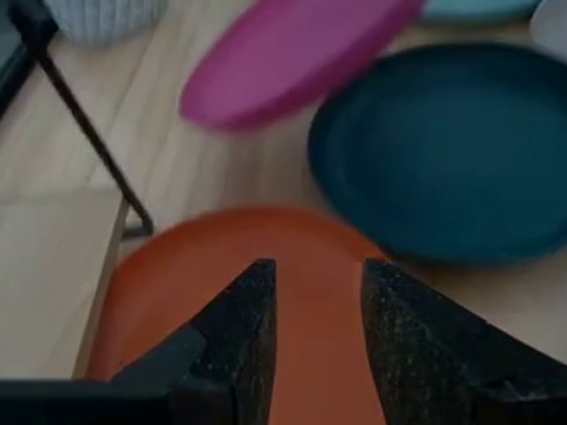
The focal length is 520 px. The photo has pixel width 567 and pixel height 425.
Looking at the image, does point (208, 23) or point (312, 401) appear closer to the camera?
point (312, 401)

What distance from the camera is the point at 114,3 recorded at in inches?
20.74

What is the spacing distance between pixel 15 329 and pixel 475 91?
1.103 ft

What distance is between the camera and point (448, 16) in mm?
442

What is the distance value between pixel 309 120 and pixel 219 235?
0.133 m

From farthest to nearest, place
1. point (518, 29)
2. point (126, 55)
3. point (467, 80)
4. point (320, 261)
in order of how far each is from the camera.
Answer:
1. point (126, 55)
2. point (518, 29)
3. point (467, 80)
4. point (320, 261)

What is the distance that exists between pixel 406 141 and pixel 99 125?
0.891 ft

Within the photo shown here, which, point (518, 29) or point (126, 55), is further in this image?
point (126, 55)

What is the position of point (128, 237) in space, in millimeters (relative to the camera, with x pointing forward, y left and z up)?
(366, 110, -17)

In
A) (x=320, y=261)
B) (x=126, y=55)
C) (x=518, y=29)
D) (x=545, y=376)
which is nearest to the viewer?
(x=545, y=376)

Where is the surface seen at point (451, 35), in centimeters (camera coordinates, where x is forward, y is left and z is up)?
(44.5, -14.5, 15.3)

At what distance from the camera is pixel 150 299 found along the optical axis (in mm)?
322

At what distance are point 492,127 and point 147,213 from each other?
0.247m

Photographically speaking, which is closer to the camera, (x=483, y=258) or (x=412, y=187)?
(x=483, y=258)

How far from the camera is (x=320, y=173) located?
341 mm

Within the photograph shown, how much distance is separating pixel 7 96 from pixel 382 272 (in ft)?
1.736

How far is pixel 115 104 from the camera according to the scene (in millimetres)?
476

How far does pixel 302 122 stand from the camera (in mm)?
411

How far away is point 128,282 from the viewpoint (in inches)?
12.64

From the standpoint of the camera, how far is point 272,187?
14.68 inches

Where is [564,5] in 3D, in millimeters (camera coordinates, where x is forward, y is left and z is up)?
(424, -234, 172)

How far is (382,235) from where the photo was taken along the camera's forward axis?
306mm

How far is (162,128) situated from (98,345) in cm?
20.2
